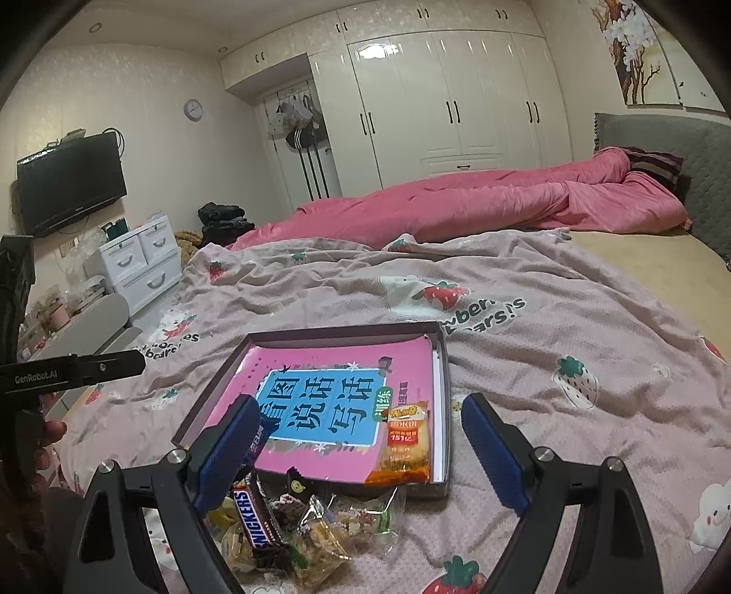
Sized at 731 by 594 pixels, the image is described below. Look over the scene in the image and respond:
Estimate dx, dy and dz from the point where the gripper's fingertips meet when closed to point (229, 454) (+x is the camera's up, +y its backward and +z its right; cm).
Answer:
(-1.0, 4.9, -4.6)

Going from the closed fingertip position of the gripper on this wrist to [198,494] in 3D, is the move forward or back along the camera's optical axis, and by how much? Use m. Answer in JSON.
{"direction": "back", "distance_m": 0.072}

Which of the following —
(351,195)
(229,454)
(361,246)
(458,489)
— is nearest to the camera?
(229,454)

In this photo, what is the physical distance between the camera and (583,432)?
0.184 metres

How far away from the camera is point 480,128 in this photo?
193.0 cm

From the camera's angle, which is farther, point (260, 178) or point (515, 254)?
point (260, 178)

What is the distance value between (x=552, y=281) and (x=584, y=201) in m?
0.603

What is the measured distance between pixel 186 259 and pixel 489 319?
66.75 inches

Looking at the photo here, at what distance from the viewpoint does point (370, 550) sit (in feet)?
0.532

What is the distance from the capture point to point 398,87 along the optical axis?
185.3cm

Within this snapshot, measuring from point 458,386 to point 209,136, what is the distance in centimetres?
287.5

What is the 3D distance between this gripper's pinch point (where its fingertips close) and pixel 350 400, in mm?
191

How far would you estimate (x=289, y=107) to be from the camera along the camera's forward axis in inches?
97.94

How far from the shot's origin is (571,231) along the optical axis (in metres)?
0.646

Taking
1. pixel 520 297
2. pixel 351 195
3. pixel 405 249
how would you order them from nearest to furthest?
pixel 520 297, pixel 405 249, pixel 351 195

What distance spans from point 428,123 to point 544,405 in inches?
102.08

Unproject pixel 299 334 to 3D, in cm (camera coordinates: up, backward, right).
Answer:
(-2.3, -41.5, -9.4)

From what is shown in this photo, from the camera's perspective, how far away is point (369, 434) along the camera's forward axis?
0.265 meters

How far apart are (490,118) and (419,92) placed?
2.234ft

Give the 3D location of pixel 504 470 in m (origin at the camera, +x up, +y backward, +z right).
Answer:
(-0.047, -0.070, 0.044)

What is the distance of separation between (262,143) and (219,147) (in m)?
0.871

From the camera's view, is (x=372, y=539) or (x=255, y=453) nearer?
(x=372, y=539)

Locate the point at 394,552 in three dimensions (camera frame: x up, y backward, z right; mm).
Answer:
(-176, -157, 24)

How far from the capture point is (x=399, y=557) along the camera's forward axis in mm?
152

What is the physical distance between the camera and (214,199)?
211.4 centimetres

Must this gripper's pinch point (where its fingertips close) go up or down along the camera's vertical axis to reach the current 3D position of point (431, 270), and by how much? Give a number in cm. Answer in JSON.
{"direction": "up", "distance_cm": 12.8}

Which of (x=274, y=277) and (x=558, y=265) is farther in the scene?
(x=274, y=277)
